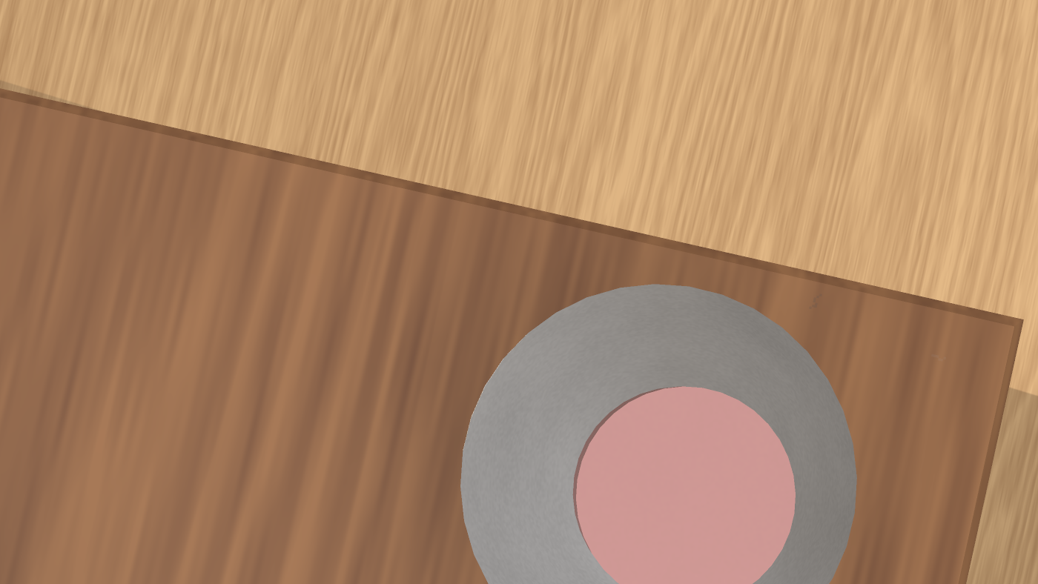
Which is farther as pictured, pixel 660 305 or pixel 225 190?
pixel 225 190

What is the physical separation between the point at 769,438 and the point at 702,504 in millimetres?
13

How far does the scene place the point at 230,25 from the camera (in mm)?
1327

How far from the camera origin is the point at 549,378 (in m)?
0.40

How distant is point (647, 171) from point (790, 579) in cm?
93.1

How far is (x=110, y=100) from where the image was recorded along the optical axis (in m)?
1.32

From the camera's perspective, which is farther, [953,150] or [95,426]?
[953,150]

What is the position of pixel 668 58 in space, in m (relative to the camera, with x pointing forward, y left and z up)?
(1.330, -0.075, 0.117)

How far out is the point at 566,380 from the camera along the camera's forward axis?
0.40m

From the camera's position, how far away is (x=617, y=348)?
0.40 meters

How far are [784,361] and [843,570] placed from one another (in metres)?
0.15

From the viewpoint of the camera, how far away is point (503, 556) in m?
0.41

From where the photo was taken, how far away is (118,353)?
547 mm

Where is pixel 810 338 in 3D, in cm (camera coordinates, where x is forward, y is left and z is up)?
(54.8, -6.0, -1.0)

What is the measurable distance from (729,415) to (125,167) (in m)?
0.22

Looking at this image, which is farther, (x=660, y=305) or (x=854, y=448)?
(x=854, y=448)

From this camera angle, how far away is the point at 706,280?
1.800 feet

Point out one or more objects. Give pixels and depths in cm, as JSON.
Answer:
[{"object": "bottle", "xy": [658, 449], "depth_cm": 36.1}]
